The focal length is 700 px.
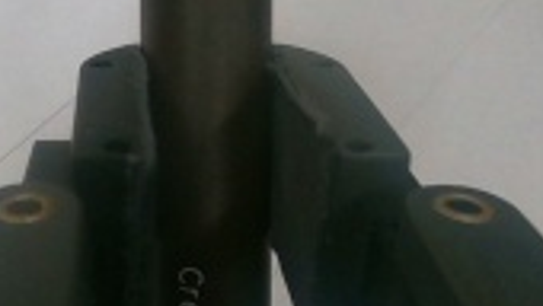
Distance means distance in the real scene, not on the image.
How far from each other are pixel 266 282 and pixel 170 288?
14 mm

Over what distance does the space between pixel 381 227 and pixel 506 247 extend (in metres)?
0.014

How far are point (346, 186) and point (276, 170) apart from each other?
18 millimetres

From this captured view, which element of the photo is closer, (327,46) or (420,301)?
(420,301)

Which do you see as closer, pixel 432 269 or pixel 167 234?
pixel 432 269

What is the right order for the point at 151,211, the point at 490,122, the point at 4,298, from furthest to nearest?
the point at 490,122
the point at 151,211
the point at 4,298

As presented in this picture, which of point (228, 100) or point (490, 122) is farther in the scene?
point (490, 122)

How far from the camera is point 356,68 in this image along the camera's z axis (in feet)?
0.878

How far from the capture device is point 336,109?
0.298 feet

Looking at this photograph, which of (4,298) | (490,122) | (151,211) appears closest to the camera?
(4,298)

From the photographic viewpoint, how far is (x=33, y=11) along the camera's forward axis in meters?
0.253

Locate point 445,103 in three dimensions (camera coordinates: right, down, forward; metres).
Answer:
(0.062, -0.018, 0.267)

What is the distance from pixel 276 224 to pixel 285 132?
0.013 meters

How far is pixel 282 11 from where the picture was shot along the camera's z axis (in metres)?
0.274

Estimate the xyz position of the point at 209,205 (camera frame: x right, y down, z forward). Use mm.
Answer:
(-9, 7, 97)

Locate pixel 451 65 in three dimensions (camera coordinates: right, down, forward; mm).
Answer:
(66, -33, 277)

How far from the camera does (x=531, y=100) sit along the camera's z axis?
0.276m

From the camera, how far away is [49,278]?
6.5 cm

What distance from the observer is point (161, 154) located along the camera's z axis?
0.317ft

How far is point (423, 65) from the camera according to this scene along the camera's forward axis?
0.274 meters

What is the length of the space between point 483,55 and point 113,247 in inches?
9.05

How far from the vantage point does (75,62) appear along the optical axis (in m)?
0.245
